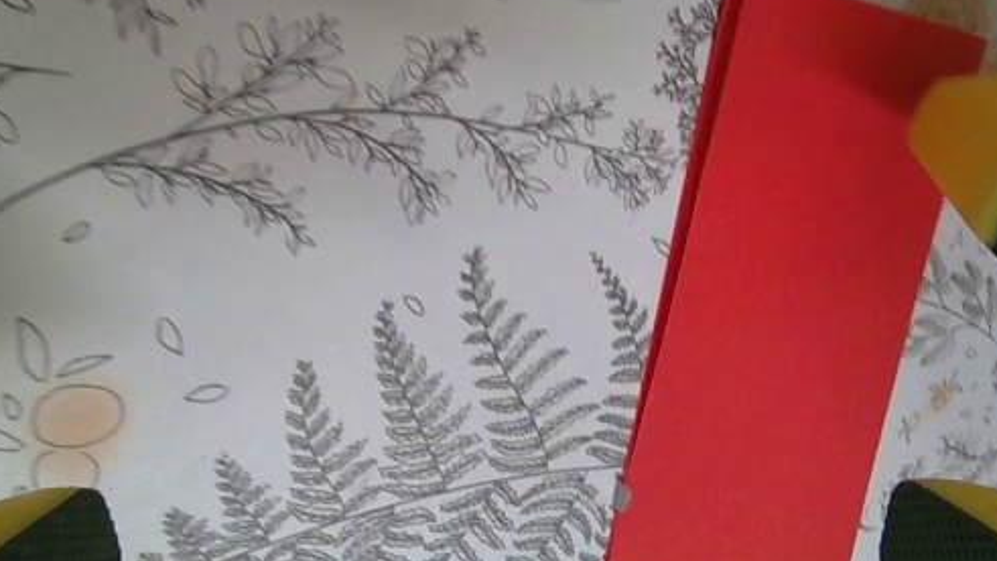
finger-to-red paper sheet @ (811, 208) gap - 13.4 centimetres
